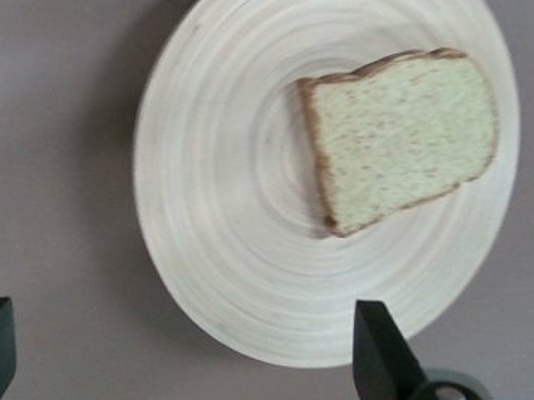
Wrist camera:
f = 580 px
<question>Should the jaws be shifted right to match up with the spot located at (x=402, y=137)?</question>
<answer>Yes.</answer>
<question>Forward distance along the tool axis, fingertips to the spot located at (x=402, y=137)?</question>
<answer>~0.255 m.</answer>
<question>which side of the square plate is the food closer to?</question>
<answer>The plate is round; food is toward the upper right</answer>
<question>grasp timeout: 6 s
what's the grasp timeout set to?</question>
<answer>6 s</answer>
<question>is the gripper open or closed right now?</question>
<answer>Open</answer>
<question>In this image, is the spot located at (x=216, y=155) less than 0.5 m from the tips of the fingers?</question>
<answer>Yes.</answer>
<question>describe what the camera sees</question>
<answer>A slice of bread with a brown crust sits on a round, pale plate with a ringed pattern, on a grey surface, with dark gripper fingers at the bottom edge.</answer>
